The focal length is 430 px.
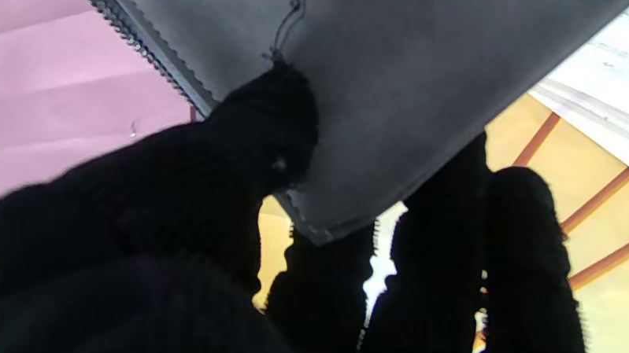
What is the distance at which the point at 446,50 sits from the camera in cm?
10.0

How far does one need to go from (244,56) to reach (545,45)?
3.01 inches

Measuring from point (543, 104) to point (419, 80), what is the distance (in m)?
0.475

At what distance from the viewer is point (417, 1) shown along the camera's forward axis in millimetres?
101

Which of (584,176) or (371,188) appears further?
(584,176)

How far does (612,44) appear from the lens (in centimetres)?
30.4

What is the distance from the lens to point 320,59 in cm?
11.6

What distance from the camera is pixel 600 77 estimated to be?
14.05 inches

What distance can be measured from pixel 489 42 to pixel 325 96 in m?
0.041

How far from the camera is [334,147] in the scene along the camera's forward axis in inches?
4.68

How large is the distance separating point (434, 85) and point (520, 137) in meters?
0.466

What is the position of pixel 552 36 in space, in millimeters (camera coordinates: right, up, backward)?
(50, 30, -94)

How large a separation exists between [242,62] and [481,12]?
0.212ft

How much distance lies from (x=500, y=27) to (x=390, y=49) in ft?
0.079

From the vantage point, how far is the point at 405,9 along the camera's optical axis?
0.336 ft

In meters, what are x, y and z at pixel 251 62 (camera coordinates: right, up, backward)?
(-0.019, 0.034, -0.124)

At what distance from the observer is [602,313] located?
17.85 inches

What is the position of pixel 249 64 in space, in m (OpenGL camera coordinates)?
(-0.019, 0.033, -0.125)

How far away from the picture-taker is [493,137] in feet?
1.727
